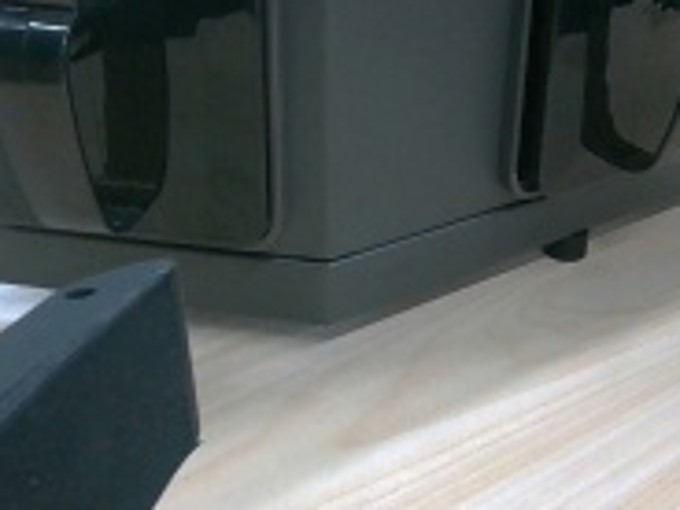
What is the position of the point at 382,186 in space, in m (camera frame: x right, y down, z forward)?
(0.012, -0.018, 0.219)

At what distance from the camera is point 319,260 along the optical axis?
0.22 metres

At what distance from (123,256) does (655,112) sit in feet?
0.53

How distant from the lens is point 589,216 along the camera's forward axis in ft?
0.92

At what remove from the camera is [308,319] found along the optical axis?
23.1 cm

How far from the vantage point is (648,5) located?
0.710 ft

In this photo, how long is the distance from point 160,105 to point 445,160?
0.08 meters

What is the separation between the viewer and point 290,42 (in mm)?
191

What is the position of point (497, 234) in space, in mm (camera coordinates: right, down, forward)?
(51, -6, 255)

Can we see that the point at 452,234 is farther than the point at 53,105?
Yes

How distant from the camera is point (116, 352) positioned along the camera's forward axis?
8.2cm

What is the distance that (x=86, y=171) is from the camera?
186 millimetres

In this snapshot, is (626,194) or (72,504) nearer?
(72,504)

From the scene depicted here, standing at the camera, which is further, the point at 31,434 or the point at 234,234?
the point at 234,234

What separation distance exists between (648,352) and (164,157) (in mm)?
147

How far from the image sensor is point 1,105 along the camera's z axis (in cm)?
18.1

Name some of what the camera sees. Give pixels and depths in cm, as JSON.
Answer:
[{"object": "tray wall", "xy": [412, 57], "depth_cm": 20.4}]

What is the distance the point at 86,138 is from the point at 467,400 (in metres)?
0.12
